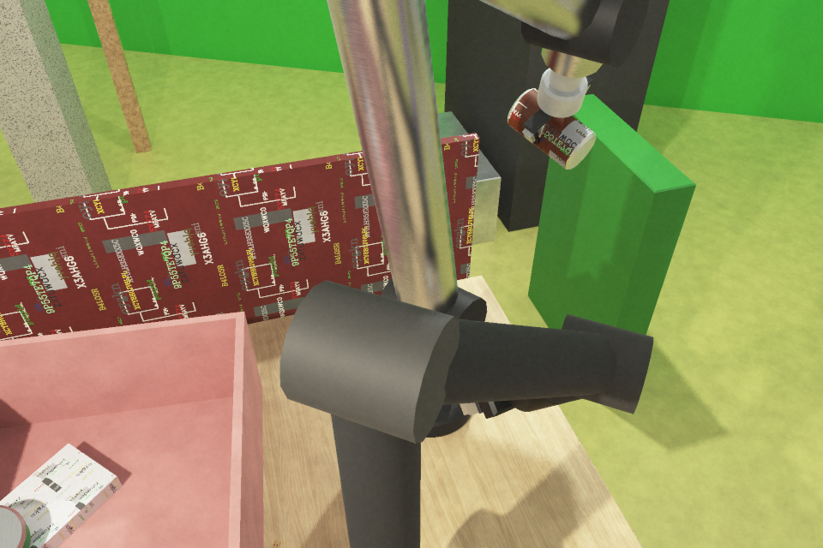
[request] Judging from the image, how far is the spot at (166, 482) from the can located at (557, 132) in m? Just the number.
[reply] 0.7
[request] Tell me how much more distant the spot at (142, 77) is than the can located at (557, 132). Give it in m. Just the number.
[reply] 3.1
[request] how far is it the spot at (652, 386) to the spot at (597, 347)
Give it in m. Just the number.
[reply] 1.8
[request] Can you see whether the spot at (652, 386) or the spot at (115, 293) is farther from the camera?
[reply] spot at (652, 386)
